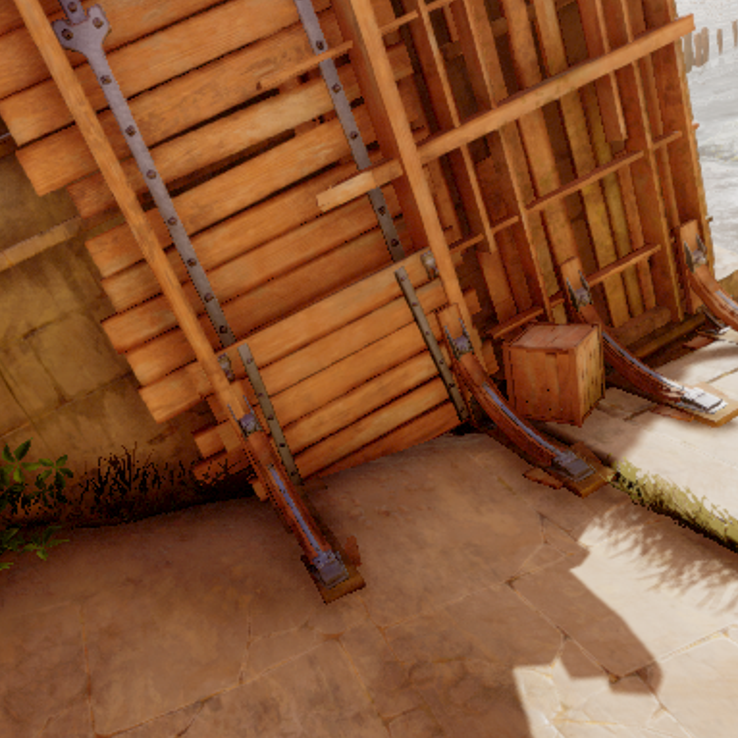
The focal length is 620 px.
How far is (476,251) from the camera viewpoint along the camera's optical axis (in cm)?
557

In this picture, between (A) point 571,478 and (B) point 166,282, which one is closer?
(B) point 166,282

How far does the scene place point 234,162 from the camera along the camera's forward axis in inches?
181

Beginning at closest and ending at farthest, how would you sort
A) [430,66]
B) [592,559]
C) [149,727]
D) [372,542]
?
1. [149,727]
2. [592,559]
3. [372,542]
4. [430,66]

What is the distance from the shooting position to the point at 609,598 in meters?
3.60

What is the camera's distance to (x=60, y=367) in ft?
14.5

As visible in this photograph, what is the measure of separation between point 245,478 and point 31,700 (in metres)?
2.18

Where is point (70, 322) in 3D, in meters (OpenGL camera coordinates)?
(-2.28, 0.35, -4.38)

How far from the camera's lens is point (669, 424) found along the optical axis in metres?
5.13

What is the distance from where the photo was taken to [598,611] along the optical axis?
3510mm

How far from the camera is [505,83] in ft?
17.6

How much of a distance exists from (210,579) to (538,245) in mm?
3973

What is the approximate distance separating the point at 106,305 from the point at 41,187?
0.96m

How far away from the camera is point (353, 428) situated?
516cm

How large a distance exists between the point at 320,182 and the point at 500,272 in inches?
74.0

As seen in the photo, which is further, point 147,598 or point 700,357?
point 700,357

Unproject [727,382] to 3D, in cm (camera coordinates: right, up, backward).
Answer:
(286, -11, -557)

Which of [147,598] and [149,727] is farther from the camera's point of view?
[147,598]

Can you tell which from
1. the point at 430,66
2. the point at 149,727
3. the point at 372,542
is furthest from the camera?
the point at 430,66

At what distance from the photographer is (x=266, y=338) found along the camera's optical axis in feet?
15.2

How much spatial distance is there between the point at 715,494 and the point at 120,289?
417 cm

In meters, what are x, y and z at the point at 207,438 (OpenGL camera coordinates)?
(-1.35, -0.57, -4.93)

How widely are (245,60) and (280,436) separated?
9.20ft
